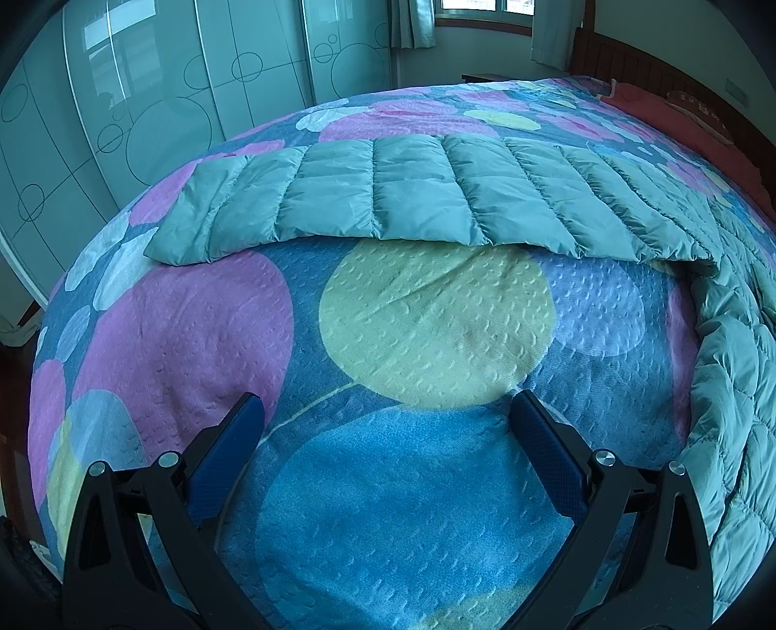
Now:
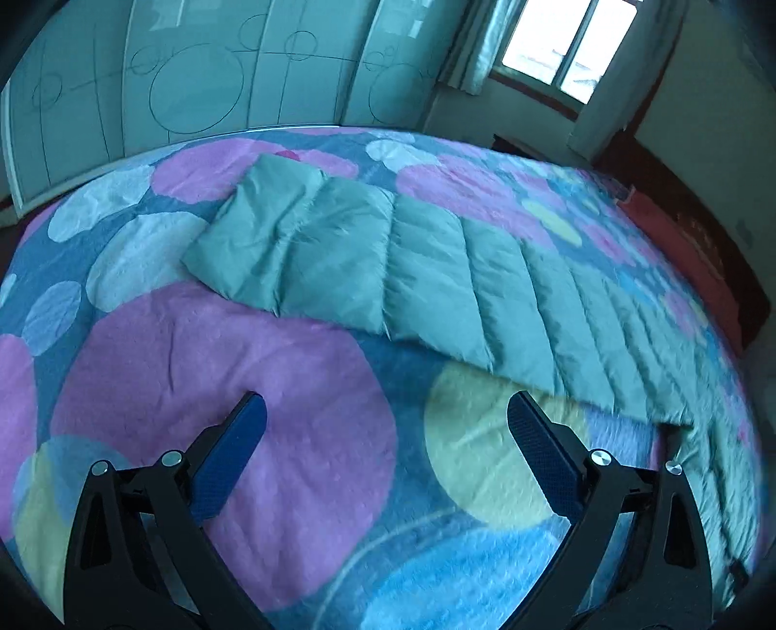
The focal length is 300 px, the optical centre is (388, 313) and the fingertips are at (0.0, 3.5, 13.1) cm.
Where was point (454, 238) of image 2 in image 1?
[358, 155]
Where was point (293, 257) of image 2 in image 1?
[216, 218]
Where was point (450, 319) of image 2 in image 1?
[332, 209]
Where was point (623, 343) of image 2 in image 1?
[588, 193]
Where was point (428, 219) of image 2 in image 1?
[332, 150]
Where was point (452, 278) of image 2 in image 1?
[347, 182]
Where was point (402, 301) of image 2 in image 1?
[288, 210]
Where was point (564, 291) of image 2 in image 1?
[490, 160]
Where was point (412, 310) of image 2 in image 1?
[294, 213]
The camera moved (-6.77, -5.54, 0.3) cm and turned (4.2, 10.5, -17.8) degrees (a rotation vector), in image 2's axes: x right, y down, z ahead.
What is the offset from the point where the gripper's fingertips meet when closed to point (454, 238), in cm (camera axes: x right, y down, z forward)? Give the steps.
Same point in image 1: (358, 155)
Lens distortion: large, but it has little effect on this depth
With the camera's turn undone = (358, 155) rotated by (-4.2, -10.5, 17.8) degrees = (350, 169)
Parallax in x = 350 − 454 = -104 px
Pixels from centre = 350 − 388 = -38 px
Depth = (focal length × move right − pixels from centre × move ahead) / parallax = (300 × (-6.77) − (-38) × 0.3) / (-104) = (-2031 − (-11.4)) / (-104) = -2019.6 / (-104) = 19.4 cm
Right of the camera ≈ 4.4 cm
Down from the camera ≈ -5.0 cm
From the fingertips = (right, down, depth) − fingertips = (4.4, -5.0, 19.4) − (0.0, 3.5, 13.1) = (4.4, -8.5, 6.3) cm
Between the fingers? no
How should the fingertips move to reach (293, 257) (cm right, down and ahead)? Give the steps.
Same point in image 1: (216, 218)
Lens distortion: too large to triangulate
Depth ≈ 14.3 cm
Right of the camera ≈ -4.7 cm
Down from the camera ≈ -2.8 cm
From the fingertips = (right, down, depth) − fingertips = (-4.7, -2.8, 14.3) − (0.0, 3.5, 13.1) = (-4.7, -6.3, 1.2) cm
Between the fingers? no
